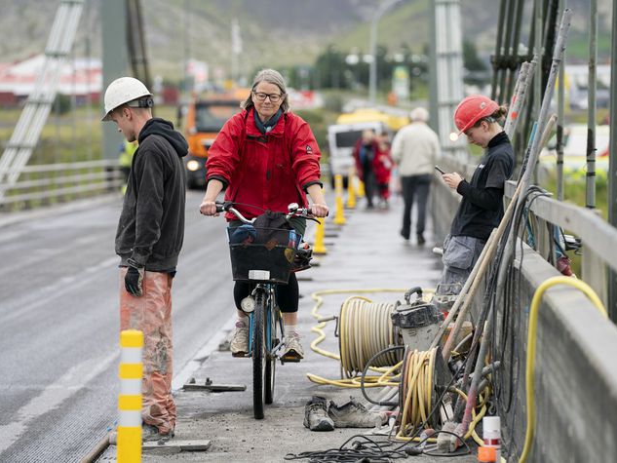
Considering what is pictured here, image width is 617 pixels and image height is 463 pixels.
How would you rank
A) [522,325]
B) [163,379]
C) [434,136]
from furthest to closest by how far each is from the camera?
[434,136]
[163,379]
[522,325]

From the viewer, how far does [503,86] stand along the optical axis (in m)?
23.8

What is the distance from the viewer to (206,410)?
11.6 metres

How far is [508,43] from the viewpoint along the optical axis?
23489 millimetres

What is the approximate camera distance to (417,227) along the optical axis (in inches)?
1196

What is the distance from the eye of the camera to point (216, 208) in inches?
443

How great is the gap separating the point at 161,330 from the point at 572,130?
160ft

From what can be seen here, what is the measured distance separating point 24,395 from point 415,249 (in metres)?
16.5

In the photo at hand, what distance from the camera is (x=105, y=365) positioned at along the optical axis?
591 inches

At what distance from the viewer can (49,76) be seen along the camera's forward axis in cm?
5665

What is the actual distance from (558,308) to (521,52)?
16959 millimetres

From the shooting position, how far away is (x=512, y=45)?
2408 cm

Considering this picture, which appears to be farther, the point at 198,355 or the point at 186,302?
the point at 186,302

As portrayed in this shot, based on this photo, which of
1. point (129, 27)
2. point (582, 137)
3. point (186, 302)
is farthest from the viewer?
point (129, 27)

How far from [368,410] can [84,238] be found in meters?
23.3

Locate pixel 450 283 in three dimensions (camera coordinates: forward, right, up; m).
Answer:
(12.66, 0.93, -0.34)

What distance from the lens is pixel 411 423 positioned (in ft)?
34.1

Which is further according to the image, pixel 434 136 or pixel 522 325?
pixel 434 136

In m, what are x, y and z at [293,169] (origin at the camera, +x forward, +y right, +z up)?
(11.88, -0.09, 0.38)

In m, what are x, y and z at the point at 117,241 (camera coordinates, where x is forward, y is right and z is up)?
(10.33, -1.02, -0.05)

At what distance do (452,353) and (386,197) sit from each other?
36589 millimetres

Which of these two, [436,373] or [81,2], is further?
[81,2]

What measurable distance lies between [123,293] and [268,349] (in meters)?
1.36
